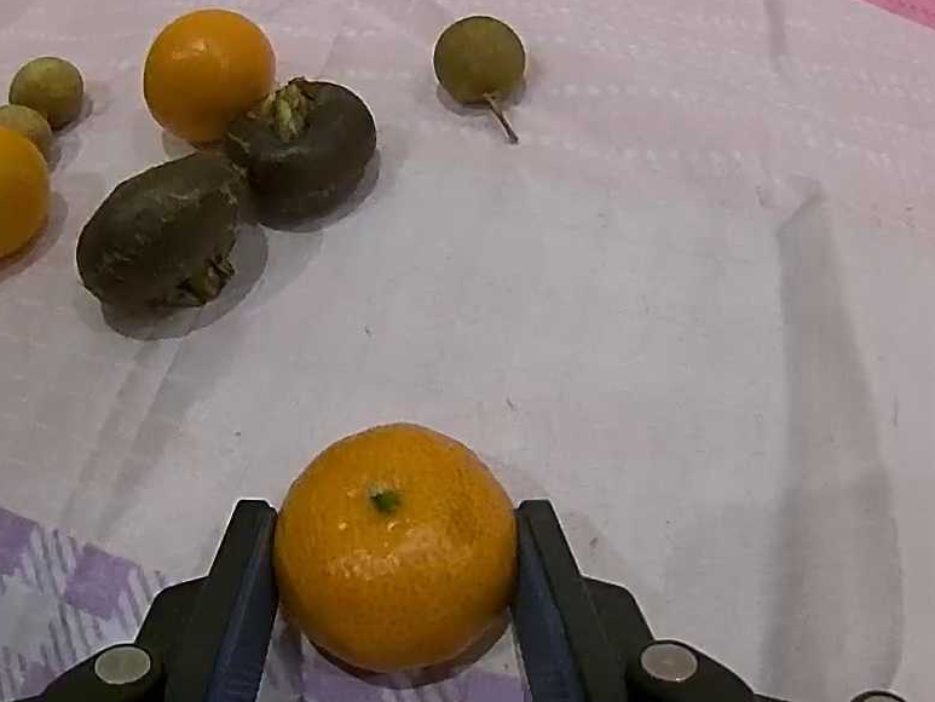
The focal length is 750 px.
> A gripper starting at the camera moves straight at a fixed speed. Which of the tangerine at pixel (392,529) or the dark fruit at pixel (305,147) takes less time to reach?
The tangerine
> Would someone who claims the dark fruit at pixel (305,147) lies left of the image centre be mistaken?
No
